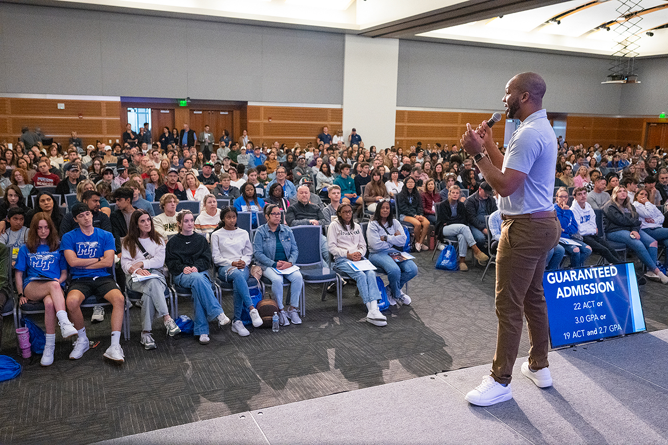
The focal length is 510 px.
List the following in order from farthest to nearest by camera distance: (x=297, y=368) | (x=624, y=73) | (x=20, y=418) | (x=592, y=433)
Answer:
(x=624, y=73), (x=297, y=368), (x=20, y=418), (x=592, y=433)

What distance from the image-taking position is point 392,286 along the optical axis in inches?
221

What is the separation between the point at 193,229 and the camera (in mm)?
5148

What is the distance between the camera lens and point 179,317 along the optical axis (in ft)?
15.7

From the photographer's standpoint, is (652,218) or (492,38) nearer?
(652,218)

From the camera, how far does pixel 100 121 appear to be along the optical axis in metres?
16.4

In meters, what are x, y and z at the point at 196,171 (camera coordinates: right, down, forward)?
(-2.60, -0.97, 9.70)

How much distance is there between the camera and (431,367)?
4.11 meters

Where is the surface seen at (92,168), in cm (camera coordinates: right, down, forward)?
(-484, -109, 1027)

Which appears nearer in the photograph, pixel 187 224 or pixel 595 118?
pixel 187 224

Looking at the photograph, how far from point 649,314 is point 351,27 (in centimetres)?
1449

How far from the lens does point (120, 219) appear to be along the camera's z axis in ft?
19.6

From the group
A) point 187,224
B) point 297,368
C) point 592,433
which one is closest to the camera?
point 592,433

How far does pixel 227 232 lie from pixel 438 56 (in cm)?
1726

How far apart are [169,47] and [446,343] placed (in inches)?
589

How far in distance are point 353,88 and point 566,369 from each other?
16.7 m

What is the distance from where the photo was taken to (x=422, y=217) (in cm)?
838

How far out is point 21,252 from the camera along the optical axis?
14.5ft

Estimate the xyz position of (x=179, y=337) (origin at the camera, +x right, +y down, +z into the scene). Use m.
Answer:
(-1.43, 1.06, 4.72)

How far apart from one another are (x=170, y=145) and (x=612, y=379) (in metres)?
14.0

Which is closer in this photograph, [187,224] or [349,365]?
[349,365]

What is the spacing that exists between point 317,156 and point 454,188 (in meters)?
8.51

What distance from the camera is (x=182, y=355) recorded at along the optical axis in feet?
14.2
